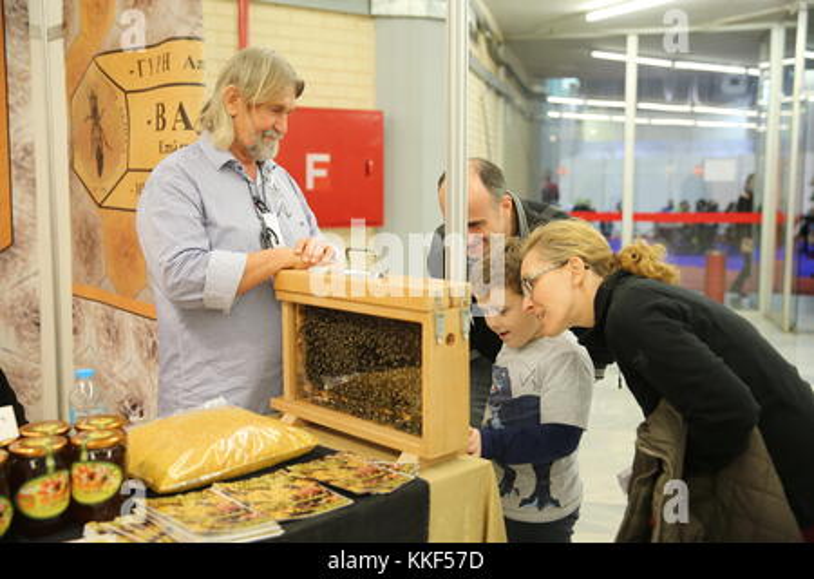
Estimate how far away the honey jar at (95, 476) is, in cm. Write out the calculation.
Opposite edges: (97, 430), (97, 521)
Physical span ~ 13.9 cm
Apparent span = 521 - 430 = 91 px
Focal length ~ 710 px
Distance = focal length * physical span / apparent span = 710 * 13.9 / 91 = 108.5 cm
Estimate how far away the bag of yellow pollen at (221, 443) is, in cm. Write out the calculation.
Opposite edges: (129, 475), (305, 430)
Physical span ~ 32.1 cm
Apparent span = sqrt((305 - 129)**2 + (475 - 430)**2) = 182 px
Distance = focal length * physical span / apparent span = 710 * 32.1 / 182 = 125.2 cm
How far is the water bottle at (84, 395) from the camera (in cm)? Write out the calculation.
Opposite edges: (85, 367), (85, 417)
Physical span ~ 10.7 cm
Apparent span = 417 - 367 = 50 px
Distance = focal length * physical span / apparent span = 710 * 10.7 / 50 = 151.9 cm
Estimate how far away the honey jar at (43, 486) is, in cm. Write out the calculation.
Opposite edges: (37, 437), (42, 537)
Physical span ~ 14.7 cm
Apparent span = sqrt((42 - 37)**2 + (537 - 437)**2) = 100 px
Distance = focal length * physical span / apparent span = 710 * 14.7 / 100 = 104.4 cm
